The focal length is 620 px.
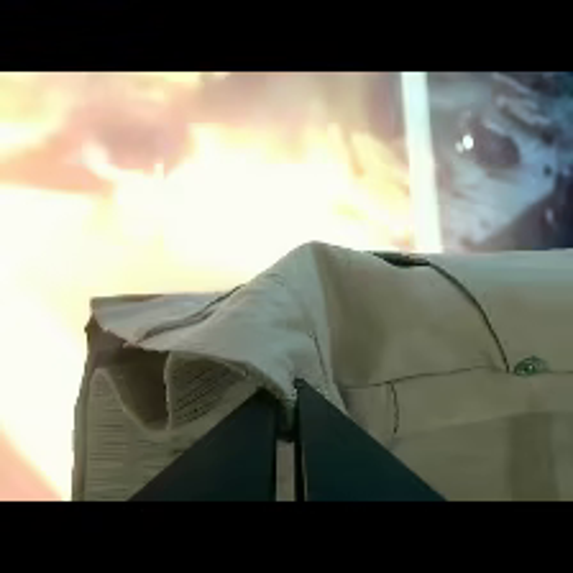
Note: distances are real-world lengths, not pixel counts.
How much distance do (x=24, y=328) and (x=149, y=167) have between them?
102mm

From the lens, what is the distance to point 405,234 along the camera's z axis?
387 mm

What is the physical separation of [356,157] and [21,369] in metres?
0.23

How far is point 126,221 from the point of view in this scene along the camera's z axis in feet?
1.00

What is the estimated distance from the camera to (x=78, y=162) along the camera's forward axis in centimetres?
29.7

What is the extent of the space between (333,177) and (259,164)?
0.164 ft

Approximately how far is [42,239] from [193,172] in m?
0.09

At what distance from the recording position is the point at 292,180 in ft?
1.16

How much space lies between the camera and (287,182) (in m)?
0.35

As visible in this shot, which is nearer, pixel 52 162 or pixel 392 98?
pixel 52 162

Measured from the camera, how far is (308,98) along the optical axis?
371 mm

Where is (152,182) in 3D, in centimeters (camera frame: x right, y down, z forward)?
(-5.9, -5.8, 31.3)

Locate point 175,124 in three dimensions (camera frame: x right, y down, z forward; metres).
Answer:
(-0.049, -0.091, 0.325)

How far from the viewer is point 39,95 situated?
11.55 inches

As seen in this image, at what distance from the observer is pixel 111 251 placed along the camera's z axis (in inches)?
11.72

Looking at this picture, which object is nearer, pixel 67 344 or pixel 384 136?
pixel 67 344

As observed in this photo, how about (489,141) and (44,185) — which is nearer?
(44,185)

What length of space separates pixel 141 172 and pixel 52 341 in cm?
9.5

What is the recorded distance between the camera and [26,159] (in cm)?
28.6

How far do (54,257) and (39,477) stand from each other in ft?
0.32

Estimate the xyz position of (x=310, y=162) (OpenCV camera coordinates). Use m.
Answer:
(0.026, -0.079, 0.363)
